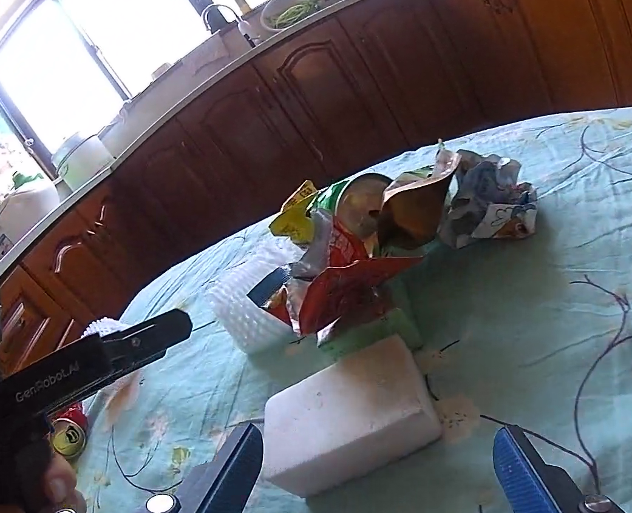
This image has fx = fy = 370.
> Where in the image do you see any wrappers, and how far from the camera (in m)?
(362,253), 0.187m
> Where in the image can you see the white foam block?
(353,422)
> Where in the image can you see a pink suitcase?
not in this picture
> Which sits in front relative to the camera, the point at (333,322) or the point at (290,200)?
the point at (333,322)
